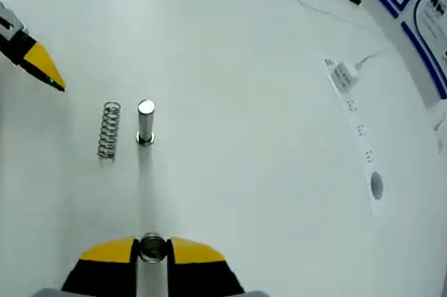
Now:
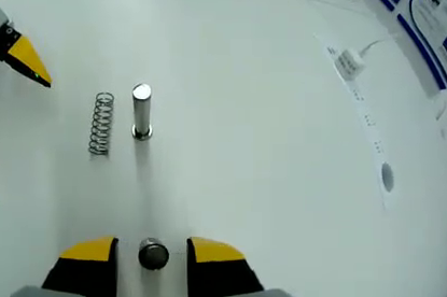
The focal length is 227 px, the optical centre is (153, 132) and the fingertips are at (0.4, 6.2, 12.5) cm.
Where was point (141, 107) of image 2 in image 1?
[145, 118]
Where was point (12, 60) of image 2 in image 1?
[27, 65]
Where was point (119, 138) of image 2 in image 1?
[124, 144]
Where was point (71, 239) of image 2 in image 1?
[83, 239]
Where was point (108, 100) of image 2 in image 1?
[115, 109]
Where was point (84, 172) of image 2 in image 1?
[93, 175]
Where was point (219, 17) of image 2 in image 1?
[220, 28]
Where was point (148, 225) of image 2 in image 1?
[149, 226]
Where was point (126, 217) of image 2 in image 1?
[130, 218]
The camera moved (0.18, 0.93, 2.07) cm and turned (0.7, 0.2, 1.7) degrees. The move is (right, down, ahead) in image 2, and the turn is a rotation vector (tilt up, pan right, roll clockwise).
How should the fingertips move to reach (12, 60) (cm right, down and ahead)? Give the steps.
In image 1: (27, 65)
Lens distortion: too large to triangulate
Estimated depth ≈ 15.3 cm
Right of the camera ≈ -11.5 cm
Down from the camera ≈ -5.8 cm
From the fingertips = (right, down, depth) − fingertips = (-11.5, -5.8, 15.3) − (0.4, 6.2, 12.5) = (-11.9, -12.0, 2.8) cm
If I closed now, would that point be between the fingertips? no
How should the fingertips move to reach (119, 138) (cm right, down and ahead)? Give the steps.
In image 1: (124, 144)
Lens distortion: small
Corrected for the turn = (124, 144) rotated by (-0.7, -0.2, -1.7) degrees = (124, 148)
Disparity in y = 148 − 138 = 10 px
Pixels from centre = 148 − 132 = 16 px
Depth = (focal length × move down − pixels from centre × move ahead) / disparity = (227 × 0.93 − 16 × 2.07) / 10 = (211.11 − 33.12) / 10 = 177.99 / 10 = 17.8 cm
Right of the camera = (x − centre x) × depth / focal length = (119 − 153) × 17.8 / 227 = -2.7 cm
Down from the camera = (y − centre y) × depth / focal length = (138 − 132) × 17.8 / 227 = 0.5 cm
From the fingertips = (right, down, depth) − fingertips = (-2.7, 0.5, 17.8) − (0.4, 6.2, 12.5) = (-3.1, -5.7, 5.3) cm
If I closed now, would that point be between the fingertips? no
